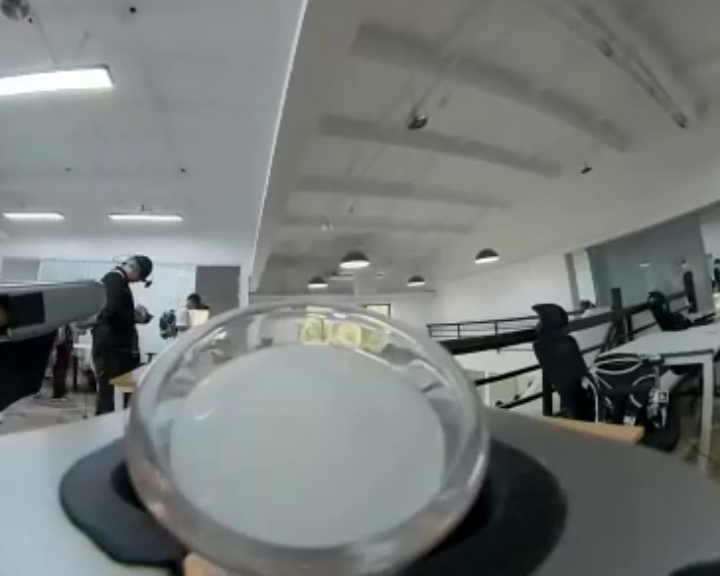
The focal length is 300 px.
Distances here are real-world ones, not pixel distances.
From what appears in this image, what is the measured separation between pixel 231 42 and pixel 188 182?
3.124 m

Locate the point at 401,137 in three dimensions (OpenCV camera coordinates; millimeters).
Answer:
(648, -2129, 3973)

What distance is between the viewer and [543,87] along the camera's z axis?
302.8 centimetres

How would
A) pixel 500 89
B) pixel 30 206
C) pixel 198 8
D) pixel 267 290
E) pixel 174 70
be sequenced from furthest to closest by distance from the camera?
1. pixel 267 290
2. pixel 30 206
3. pixel 500 89
4. pixel 174 70
5. pixel 198 8

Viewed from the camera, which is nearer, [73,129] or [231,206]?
[73,129]

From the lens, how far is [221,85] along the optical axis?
2.615 meters

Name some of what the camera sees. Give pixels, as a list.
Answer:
- cup [308,456]

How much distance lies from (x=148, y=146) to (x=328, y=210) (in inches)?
140.94

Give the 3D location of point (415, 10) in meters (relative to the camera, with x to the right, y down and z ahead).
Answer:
(0.599, -2.387, 2.003)

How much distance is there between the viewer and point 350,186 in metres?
5.215

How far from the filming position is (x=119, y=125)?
2794 mm

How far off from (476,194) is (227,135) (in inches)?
197.81

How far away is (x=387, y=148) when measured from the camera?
424.9cm

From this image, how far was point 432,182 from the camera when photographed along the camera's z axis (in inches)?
216.95

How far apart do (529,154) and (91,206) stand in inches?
331.01

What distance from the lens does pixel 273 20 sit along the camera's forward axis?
195.3cm

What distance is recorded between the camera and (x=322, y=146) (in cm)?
405.0

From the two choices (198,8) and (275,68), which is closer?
(198,8)
